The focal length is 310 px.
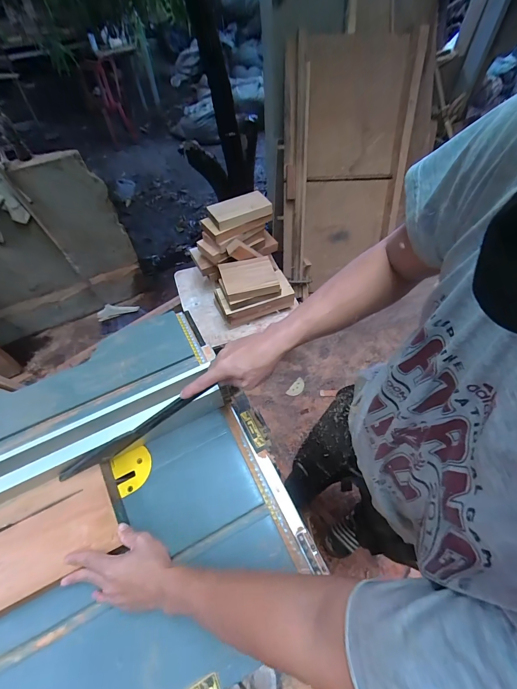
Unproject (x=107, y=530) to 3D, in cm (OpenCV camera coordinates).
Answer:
(-23.8, 29.3, 48.5)

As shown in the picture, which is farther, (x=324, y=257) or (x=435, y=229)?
(x=324, y=257)

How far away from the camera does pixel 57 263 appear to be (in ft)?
5.720

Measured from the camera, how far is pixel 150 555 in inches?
17.17

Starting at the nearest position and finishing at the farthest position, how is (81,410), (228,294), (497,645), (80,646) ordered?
1. (497,645)
2. (80,646)
3. (81,410)
4. (228,294)

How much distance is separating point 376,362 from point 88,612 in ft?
5.372

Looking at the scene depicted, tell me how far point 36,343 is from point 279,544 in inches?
82.74

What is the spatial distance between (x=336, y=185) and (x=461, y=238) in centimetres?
176.0

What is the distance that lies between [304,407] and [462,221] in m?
1.425

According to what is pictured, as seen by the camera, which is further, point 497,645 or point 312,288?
point 312,288

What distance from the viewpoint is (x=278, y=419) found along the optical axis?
1.556m

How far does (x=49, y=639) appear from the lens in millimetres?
454

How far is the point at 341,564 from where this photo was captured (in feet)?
4.039

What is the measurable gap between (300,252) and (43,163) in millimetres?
1351

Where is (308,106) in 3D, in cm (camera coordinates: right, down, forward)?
(24.7, -118.7, 153.5)

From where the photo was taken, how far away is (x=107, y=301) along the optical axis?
2.007 metres

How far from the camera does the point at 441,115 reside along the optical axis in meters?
2.031

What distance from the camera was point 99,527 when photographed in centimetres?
49.0

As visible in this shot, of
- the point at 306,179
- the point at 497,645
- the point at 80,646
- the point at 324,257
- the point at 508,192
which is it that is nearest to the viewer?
the point at 497,645

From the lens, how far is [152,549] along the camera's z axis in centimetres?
44.2

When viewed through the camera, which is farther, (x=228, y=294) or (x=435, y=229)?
(x=228, y=294)

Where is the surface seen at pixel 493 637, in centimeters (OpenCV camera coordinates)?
(13.7, 17.1, 17.9)

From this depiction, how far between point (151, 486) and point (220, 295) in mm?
881
